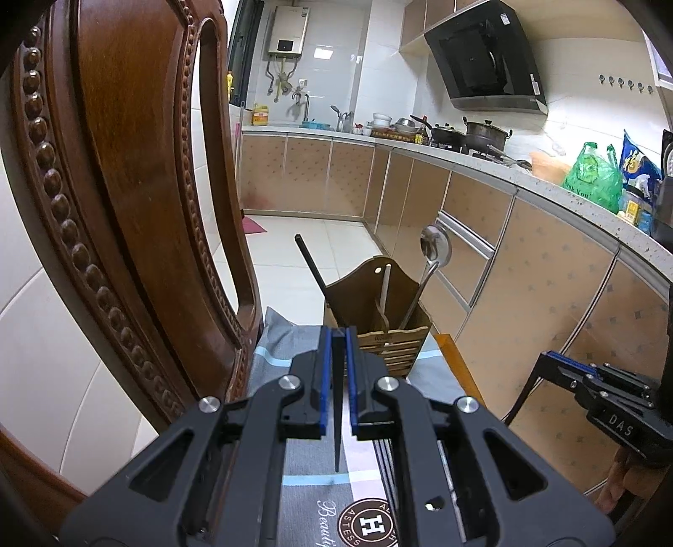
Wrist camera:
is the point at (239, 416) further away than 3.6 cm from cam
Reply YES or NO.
YES
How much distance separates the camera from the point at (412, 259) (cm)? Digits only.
138.1
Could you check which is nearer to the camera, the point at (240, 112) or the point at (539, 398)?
point at (539, 398)
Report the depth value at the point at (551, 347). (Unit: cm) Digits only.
49.5
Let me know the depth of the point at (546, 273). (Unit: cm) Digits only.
54.1
